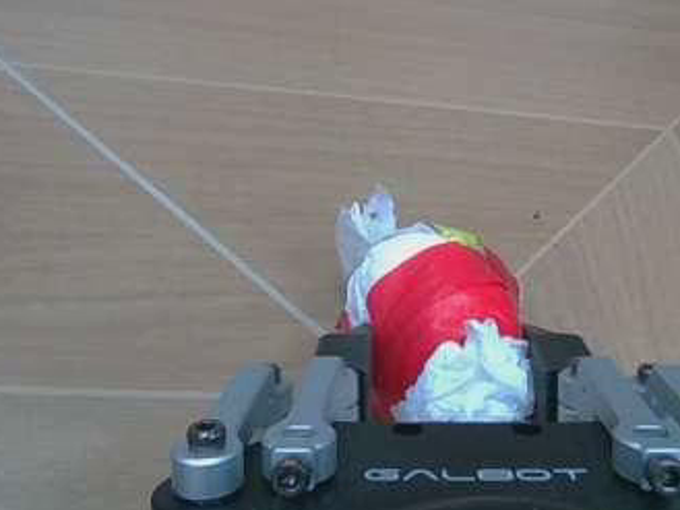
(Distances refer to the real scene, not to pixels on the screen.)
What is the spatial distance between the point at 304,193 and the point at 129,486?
0.393ft

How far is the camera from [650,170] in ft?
1.093

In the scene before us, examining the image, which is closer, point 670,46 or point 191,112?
point 191,112

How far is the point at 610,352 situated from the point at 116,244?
0.164 meters

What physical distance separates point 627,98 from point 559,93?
0.035 meters

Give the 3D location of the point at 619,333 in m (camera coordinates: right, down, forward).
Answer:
(0.094, 0.026, 0.270)

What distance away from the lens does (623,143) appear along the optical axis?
1.125 feet

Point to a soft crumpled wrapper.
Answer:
[430,319]

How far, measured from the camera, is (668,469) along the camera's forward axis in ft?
0.410

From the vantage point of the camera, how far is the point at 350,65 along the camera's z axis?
13.84 inches

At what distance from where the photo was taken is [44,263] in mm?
257

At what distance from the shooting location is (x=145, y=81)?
32.3 centimetres

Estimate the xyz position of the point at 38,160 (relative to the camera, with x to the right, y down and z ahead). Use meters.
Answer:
(-0.103, -0.033, 0.286)

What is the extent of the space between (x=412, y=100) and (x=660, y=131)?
0.116m

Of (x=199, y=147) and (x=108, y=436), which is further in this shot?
(x=199, y=147)

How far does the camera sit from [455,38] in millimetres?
381

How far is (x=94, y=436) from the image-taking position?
8.76 inches

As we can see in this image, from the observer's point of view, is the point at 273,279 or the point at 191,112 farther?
the point at 191,112
